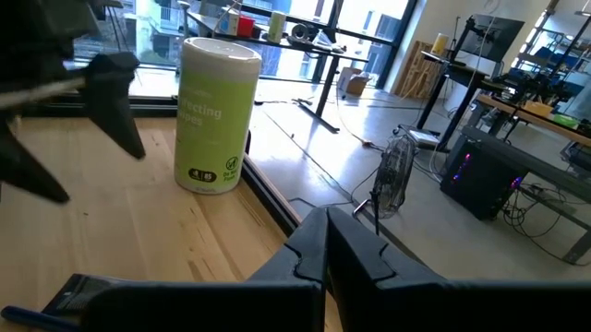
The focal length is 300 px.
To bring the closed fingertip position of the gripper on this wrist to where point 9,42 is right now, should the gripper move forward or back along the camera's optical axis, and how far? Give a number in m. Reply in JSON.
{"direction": "forward", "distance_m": 0.091}

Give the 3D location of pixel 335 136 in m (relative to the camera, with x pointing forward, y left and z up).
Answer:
(3.087, -0.356, 0.300)

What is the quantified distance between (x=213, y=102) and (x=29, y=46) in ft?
0.649

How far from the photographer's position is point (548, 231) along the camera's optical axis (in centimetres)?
253.1

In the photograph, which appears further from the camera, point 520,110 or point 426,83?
point 426,83

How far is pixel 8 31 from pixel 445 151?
12.192 feet

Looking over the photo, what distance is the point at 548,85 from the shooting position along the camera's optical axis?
2.408 metres

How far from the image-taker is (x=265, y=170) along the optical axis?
2.182 meters

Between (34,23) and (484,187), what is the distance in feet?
9.034

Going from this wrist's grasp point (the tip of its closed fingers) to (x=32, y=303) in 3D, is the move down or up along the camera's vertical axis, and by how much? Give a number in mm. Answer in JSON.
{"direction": "down", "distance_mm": 106}

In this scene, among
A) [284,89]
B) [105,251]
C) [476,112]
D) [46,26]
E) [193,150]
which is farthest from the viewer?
[284,89]

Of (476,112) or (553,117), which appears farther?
(476,112)

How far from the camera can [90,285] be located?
28.6 cm

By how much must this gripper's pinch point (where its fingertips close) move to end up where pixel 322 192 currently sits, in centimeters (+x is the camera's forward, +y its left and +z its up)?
(201.2, -14.2, -16.8)

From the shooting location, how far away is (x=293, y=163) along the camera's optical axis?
7.783 ft

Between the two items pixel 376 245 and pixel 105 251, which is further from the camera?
pixel 105 251

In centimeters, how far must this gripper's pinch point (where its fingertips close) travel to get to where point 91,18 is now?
22.6

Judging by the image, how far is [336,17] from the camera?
3.776m

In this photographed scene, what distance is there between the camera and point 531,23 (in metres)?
4.181

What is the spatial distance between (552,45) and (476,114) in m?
2.088

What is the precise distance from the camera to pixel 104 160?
470 millimetres

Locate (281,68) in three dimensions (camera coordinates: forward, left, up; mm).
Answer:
(4035, 270, 1317)

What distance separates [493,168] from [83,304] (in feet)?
8.756

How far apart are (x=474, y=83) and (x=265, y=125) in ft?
6.302

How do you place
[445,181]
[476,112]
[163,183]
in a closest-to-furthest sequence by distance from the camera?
1. [163,183]
2. [445,181]
3. [476,112]

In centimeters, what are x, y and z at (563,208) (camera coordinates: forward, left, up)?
(292.6, -259.9, -42.6)

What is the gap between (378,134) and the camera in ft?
11.375
